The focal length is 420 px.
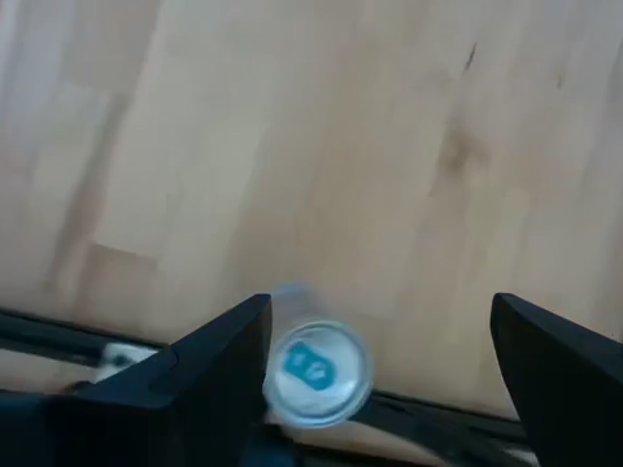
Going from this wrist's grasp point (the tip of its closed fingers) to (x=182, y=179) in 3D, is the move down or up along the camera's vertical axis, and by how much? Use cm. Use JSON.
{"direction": "up", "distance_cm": 6.0}

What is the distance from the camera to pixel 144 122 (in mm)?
309

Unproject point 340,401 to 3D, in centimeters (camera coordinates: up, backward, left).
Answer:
(-8.1, -20.0, -1.4)

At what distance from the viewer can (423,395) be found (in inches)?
13.82

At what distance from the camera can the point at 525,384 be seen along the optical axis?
0.279 ft

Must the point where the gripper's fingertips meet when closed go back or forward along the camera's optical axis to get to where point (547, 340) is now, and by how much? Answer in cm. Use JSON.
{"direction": "back", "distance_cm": 3.2}

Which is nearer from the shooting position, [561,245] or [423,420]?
[423,420]

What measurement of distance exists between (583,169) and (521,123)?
7.5 cm

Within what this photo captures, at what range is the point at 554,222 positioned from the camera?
1.188ft

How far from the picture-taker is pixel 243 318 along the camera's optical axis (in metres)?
0.090

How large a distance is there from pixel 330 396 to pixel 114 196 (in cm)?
21.2

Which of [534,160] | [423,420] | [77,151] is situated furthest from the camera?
[534,160]

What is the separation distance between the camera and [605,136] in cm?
36.5

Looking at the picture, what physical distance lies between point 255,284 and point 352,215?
0.305ft

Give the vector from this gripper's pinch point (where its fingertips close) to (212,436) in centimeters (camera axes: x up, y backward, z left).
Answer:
(-1.4, 3.6, 3.4)

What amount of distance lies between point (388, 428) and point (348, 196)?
0.594 feet

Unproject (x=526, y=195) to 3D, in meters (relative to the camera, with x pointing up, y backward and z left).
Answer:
(0.034, -0.356, -0.189)

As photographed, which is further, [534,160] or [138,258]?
[534,160]

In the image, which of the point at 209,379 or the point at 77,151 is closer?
the point at 209,379

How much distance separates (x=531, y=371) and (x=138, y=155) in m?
0.295

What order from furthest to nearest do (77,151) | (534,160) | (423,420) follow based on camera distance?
1. (534,160)
2. (423,420)
3. (77,151)

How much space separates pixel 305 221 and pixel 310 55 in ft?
0.419

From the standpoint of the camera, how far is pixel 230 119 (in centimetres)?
31.7

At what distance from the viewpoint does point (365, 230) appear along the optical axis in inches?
13.25

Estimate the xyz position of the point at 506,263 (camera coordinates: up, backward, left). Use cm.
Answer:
(-2.7, -35.7, -17.1)

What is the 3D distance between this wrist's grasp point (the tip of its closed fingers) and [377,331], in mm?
244

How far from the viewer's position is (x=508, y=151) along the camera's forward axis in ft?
1.154
